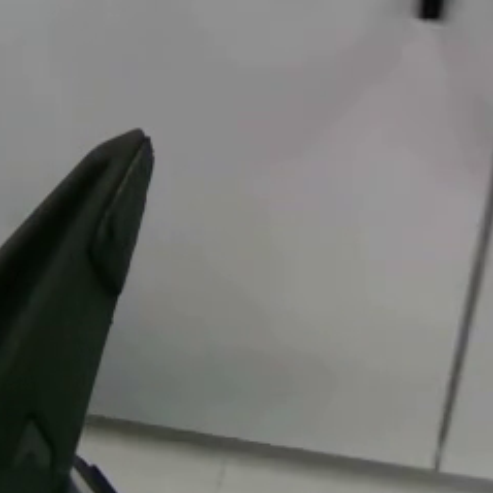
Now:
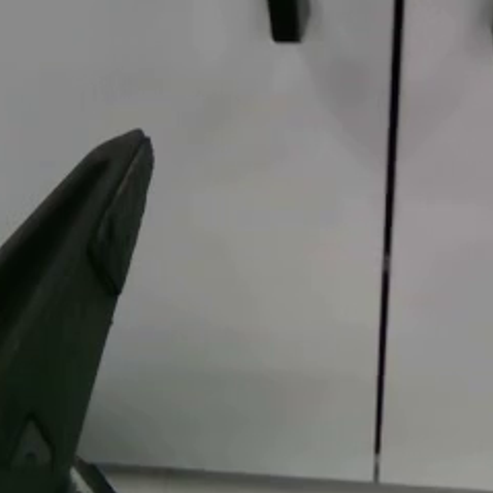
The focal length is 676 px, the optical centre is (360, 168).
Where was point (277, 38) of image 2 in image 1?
[417, 14]
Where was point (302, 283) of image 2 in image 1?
[397, 263]
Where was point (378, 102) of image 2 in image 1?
out of view
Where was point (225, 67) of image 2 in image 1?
[357, 44]
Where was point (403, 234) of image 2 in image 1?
out of view
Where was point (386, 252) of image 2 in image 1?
[485, 238]
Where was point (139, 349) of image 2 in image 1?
[227, 318]
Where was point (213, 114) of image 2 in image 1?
[338, 89]
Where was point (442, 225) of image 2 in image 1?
out of view
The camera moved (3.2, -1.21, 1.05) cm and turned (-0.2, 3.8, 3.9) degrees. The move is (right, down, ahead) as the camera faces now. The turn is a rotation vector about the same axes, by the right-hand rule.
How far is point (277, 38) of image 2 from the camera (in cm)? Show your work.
In image 1: (417, 14)
Lens distortion: small
Corrected for the turn = (417, 14) rotated by (0.2, -3.8, -3.9) degrees = (361, 10)
Parallax in x = 361 - 277 = 84 px
Pixels from centre = 361 - 360 = 1 px
Depth = (focal length * move right - pixels from centre * move ahead) / parallax = (676 * 3.2 - 1 * 1.05) / 84 = (2163.2 - 1.05) / 84 = 2162.15 / 84 = 25.7 cm
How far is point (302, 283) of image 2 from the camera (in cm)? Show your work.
In image 1: (397, 263)
Lens distortion: small
Corrected for the turn = (397, 263) rotated by (0.2, -3.8, -3.9) degrees = (358, 259)
Parallax in x = 358 - 302 = 56 px
Pixels from centre = 358 - 360 = -2 px
Depth = (focal length * move right - pixels from centre * move ahead) / parallax = (676 * 3.2 - (-2) * 1.05) / 56 = (2163.2 - (-2.1)) / 56 = 2165.3 / 56 = 38.7 cm
